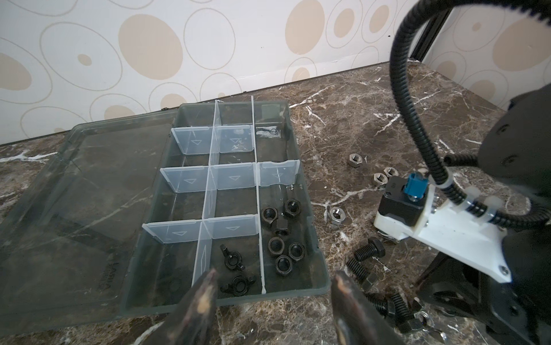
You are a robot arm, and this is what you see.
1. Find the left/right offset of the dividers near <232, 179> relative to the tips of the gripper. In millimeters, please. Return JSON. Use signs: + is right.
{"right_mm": -59}
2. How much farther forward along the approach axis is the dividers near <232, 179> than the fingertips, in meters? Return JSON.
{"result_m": 0.186}
